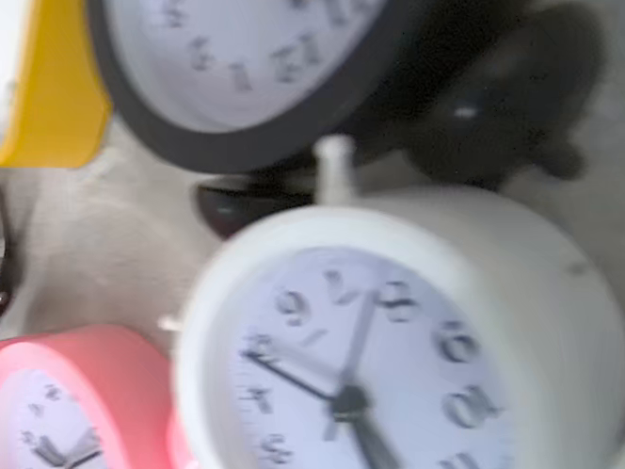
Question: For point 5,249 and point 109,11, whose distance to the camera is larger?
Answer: point 5,249

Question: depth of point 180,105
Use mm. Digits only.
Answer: 178

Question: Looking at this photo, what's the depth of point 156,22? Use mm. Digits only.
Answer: 186

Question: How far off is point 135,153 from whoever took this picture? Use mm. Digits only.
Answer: 229

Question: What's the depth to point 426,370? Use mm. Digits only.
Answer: 144

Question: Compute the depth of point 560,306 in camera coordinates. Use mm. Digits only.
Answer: 138

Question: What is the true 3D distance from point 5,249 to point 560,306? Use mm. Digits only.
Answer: 212

